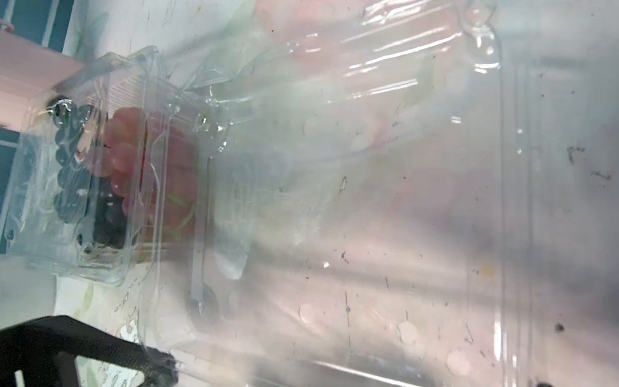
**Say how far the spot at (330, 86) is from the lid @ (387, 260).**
Roughly 10.2cm in a straight line.

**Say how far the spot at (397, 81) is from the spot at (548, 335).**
Roughly 12.9cm in a straight line.

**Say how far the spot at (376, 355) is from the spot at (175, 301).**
Roughly 17.2cm in a straight line.

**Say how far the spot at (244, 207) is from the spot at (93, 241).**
Roughly 9.5cm in a straight line.

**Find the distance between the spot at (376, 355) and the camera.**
Depth: 16.4cm.

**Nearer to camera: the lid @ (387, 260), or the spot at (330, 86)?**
The lid @ (387, 260) is nearer the lens.

